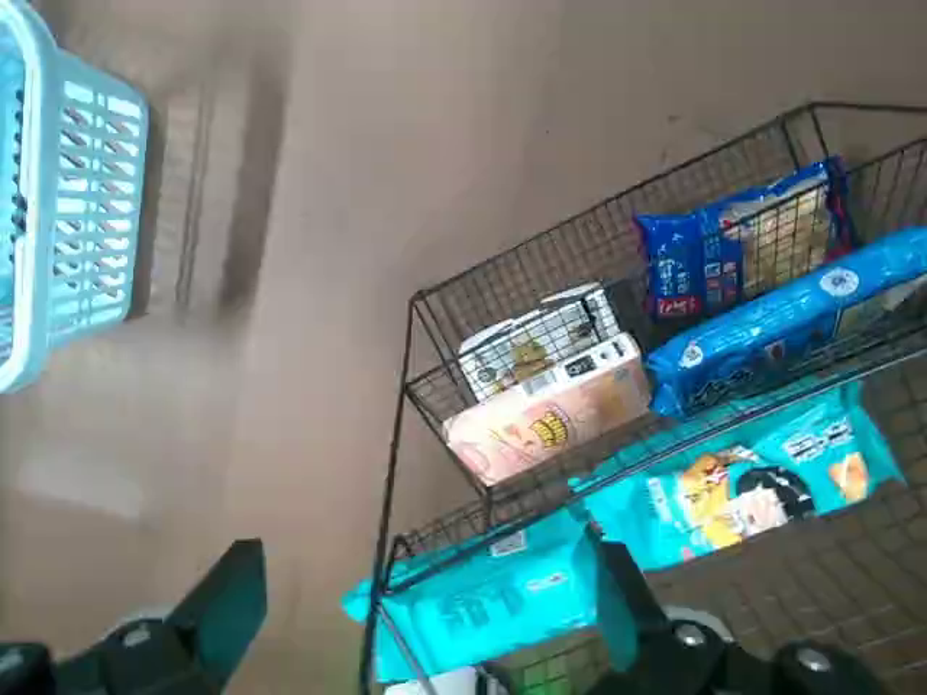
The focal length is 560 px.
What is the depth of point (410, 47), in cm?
55.4
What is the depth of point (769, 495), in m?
0.22
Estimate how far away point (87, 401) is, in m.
0.67
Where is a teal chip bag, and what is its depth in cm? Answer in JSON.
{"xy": [808, 459], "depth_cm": 21.9}
